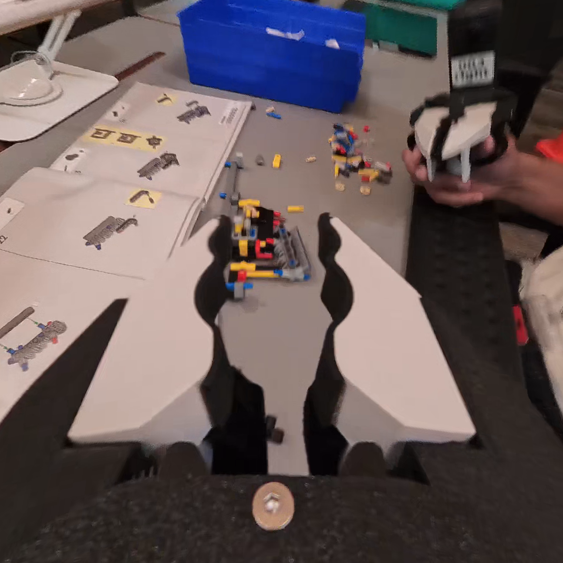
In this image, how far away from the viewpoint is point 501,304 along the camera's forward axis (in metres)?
0.331

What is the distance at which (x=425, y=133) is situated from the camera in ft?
0.982

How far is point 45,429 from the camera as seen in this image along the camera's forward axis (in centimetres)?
6.4

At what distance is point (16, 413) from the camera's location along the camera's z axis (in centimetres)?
6.7

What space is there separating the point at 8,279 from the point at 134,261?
102 millimetres

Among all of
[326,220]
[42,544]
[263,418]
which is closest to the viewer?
[42,544]

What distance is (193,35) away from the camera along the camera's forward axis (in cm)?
51.8

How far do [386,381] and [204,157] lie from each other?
17.04 inches

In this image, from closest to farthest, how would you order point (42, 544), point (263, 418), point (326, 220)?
point (42, 544)
point (326, 220)
point (263, 418)

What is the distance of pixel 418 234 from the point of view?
38.7 centimetres

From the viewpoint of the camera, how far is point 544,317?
362 millimetres

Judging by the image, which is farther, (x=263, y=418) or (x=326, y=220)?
(x=263, y=418)

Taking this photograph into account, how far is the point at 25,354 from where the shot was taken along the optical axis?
26.9 cm

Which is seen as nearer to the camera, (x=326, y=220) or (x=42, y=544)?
(x=42, y=544)

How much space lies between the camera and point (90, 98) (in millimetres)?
507

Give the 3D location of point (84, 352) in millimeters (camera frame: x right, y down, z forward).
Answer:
(-44, 15, 79)

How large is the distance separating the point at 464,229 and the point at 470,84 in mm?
154

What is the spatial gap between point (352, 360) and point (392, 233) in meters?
0.355

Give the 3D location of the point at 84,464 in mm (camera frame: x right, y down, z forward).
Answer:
(-33, 30, 60)

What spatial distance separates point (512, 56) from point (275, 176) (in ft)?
3.719

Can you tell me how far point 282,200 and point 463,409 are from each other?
37.2 cm

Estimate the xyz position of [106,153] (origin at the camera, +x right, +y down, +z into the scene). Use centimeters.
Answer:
(-21.8, -16.1, 42.6)
